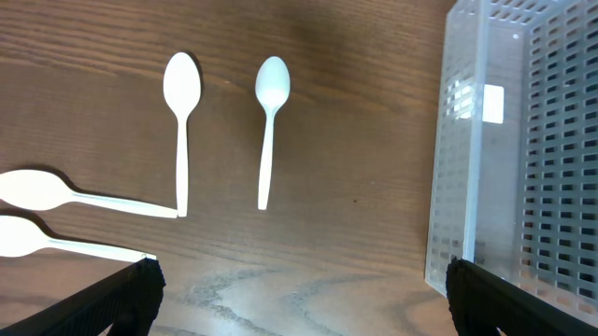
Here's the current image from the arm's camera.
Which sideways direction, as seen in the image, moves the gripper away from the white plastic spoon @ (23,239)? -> Right
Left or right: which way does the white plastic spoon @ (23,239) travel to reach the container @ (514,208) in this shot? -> Right
